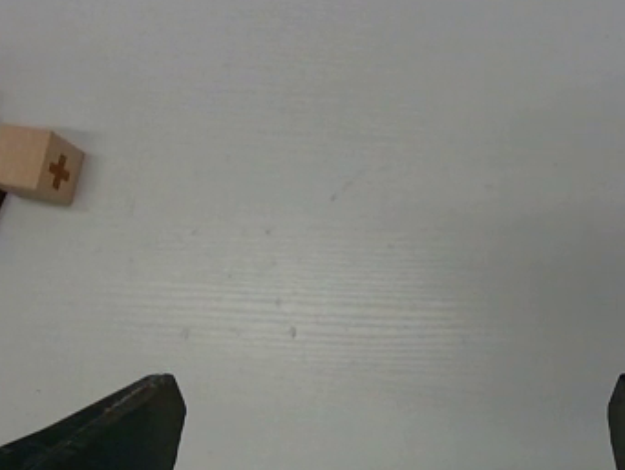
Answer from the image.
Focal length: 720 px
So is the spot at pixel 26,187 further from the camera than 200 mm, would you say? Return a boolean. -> True
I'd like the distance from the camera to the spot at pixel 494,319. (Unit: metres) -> 0.325 m
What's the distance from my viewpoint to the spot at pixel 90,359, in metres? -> 0.358 m
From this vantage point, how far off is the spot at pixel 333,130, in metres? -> 0.361 m
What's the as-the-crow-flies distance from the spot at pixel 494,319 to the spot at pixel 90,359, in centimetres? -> 19.5 cm
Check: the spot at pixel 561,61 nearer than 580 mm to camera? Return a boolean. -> True
